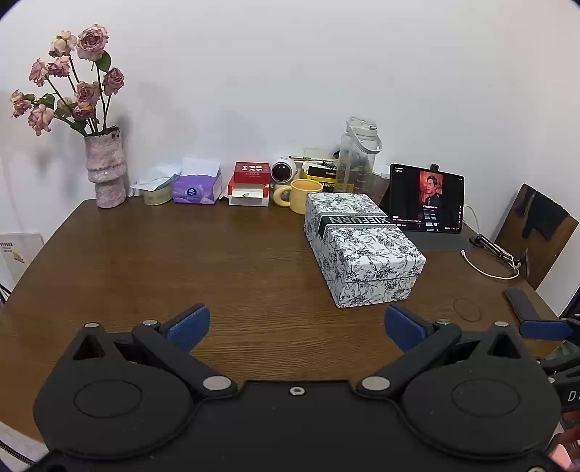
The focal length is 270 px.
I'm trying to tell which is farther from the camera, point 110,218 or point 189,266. point 110,218
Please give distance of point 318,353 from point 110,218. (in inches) 27.2
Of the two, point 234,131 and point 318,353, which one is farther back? point 234,131
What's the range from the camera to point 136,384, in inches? 2.0
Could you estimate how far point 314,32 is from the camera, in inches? 25.3
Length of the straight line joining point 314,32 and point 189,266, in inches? 29.2
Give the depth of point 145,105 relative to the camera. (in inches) 26.3
